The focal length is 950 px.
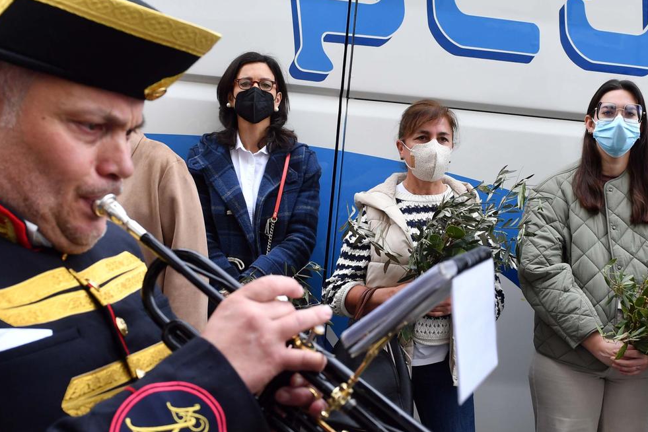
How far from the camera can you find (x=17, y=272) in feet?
4.38

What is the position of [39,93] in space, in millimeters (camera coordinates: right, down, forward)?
(-369, -158, 1271)

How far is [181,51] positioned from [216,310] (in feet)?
1.26

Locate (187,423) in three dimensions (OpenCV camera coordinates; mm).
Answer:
(-163, 248, 1126)

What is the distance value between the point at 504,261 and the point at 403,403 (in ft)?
2.75

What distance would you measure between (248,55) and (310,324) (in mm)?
2833

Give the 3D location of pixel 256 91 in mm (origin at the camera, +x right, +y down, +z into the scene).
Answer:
(-268, -496, 3871)

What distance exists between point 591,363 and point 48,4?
280 cm

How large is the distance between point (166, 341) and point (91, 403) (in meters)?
0.18

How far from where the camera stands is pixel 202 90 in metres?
4.11

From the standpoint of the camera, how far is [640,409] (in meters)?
3.56

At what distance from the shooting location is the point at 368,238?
3640 millimetres

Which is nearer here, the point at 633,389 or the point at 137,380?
the point at 137,380

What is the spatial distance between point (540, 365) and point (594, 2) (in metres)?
1.59

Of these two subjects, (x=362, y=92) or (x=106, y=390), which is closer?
(x=106, y=390)

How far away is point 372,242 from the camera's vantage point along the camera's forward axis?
3621mm

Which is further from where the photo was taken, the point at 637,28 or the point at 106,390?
the point at 637,28

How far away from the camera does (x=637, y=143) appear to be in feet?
11.9

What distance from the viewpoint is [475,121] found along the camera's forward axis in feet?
13.4

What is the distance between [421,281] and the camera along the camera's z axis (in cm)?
125

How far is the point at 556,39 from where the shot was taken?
4082mm
